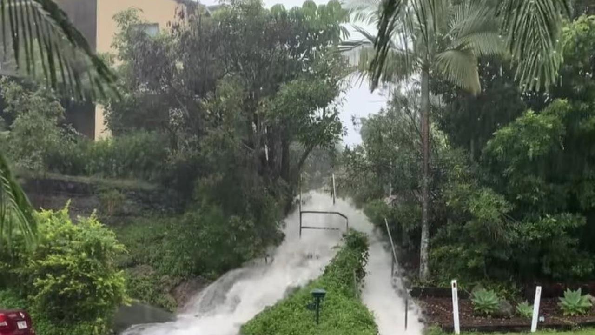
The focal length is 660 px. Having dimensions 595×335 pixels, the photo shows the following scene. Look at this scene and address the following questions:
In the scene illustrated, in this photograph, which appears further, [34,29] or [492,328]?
[492,328]

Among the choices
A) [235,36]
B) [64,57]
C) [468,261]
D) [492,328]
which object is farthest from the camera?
[235,36]

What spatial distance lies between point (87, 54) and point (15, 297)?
8.19 m

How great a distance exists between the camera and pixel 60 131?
16719mm

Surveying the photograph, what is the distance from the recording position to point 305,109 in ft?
50.6

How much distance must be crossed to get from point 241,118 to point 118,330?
19.3 feet

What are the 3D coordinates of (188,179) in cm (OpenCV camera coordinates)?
(-277, 30, 1656)

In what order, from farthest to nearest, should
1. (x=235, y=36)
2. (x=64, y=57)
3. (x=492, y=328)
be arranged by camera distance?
(x=235, y=36) → (x=492, y=328) → (x=64, y=57)

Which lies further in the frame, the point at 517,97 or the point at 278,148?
the point at 278,148

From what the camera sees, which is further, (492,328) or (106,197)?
(106,197)

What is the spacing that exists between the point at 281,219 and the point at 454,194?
5135mm

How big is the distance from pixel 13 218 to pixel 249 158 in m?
10.4

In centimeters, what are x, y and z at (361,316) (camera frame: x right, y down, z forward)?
(113, 261, 1153)

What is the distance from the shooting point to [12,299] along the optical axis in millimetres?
11898

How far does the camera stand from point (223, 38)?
16562mm

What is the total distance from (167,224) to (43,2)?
38.6 feet

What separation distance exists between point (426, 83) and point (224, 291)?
6.55 m

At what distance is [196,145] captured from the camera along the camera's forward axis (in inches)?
633

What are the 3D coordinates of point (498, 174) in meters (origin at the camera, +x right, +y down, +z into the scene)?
(4.23, 0.14, 13.79)

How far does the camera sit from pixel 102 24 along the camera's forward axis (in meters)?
16.1

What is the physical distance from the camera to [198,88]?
656 inches

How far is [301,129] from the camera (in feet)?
51.7

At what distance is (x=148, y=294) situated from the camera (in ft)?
48.8
